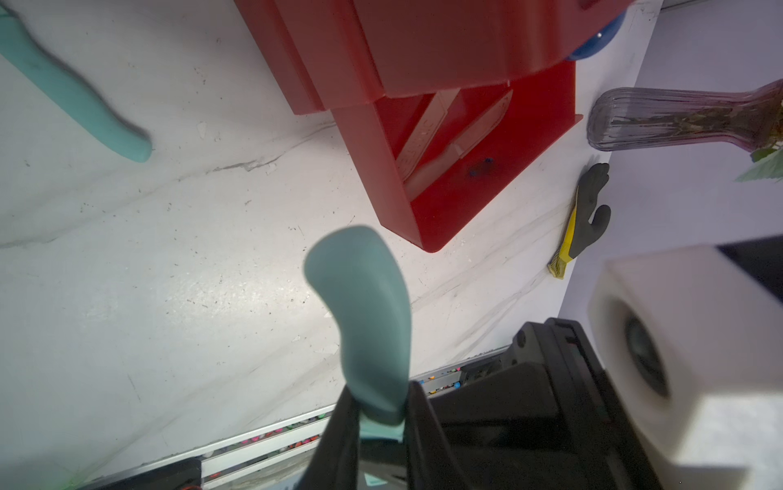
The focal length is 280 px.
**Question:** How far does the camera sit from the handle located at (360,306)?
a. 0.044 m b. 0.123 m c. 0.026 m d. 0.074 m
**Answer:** d

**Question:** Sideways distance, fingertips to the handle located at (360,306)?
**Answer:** 0.007 m left

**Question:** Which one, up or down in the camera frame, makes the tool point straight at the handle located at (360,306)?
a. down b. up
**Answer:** b

